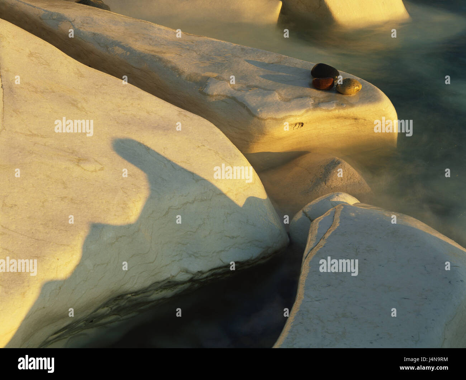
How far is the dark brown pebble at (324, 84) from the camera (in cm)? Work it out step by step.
Opposite edges: (312, 83), (334, 83)
Actual size ≈ 17.2 cm
Apparent size = 334 - 312 = 22 px
Focal length ≈ 450 px
Depth = focal length * actual size / apparent size = 450 * 17.2 / 22 = 351.8 cm
